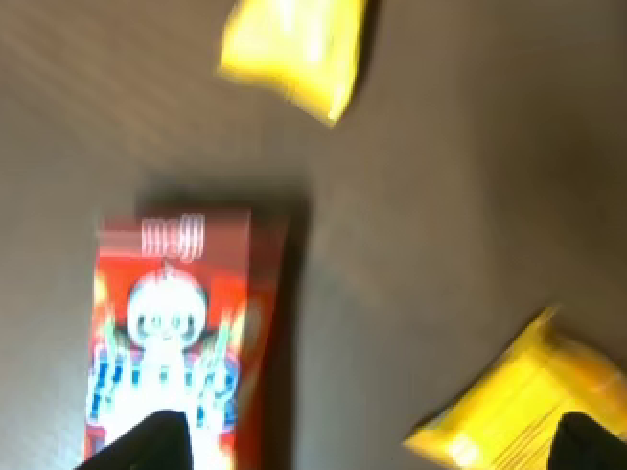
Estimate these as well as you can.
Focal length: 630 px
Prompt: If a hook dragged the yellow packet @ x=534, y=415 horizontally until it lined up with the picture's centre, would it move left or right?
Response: left

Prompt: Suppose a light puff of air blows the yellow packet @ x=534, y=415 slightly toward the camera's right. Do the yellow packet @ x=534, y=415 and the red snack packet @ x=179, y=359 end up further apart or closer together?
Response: further apart

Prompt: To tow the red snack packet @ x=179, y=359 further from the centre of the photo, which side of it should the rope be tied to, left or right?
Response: left

